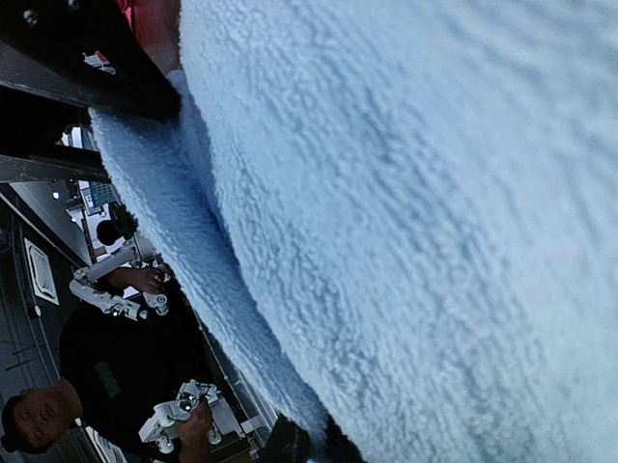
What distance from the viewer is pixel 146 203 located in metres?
0.080

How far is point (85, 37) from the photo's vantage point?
93 millimetres

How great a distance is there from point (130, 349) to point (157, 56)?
0.876m

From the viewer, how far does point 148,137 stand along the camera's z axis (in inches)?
3.65

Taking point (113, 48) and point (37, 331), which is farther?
point (37, 331)

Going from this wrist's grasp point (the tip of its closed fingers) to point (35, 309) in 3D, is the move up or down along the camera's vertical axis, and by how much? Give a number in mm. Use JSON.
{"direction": "down", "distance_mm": 528}

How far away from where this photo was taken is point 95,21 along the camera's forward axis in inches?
3.62

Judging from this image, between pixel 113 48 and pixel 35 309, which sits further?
pixel 35 309

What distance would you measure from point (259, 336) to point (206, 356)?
95.6cm

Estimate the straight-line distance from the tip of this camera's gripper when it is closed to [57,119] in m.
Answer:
0.154

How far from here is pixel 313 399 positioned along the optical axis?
0.069 meters

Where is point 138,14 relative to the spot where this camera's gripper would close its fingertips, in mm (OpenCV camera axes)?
(-166, -256, 138)

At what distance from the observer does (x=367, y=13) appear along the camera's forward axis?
0.034 metres

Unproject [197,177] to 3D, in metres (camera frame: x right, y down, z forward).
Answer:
(-0.035, -0.015, 0.093)

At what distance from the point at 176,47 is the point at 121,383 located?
92.8 cm

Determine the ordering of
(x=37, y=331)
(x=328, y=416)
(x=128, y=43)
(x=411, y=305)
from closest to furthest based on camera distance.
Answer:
(x=411, y=305) < (x=328, y=416) < (x=128, y=43) < (x=37, y=331)

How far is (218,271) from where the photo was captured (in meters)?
0.079

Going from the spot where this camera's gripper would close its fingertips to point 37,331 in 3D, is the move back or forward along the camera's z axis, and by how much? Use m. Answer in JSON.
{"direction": "forward", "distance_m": 1.607}

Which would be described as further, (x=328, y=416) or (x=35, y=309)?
(x=35, y=309)

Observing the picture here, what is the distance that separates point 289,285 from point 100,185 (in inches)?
38.40

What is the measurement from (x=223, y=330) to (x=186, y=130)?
2.48 inches

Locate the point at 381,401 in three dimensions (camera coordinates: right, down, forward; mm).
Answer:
(11, 29, 49)

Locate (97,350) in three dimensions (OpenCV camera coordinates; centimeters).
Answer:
(-62.1, 34.7, 75.3)

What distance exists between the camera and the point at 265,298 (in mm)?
71

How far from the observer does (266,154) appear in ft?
0.188

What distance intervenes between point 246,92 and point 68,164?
0.298 feet

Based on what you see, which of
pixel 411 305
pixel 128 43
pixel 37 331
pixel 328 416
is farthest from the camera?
pixel 37 331
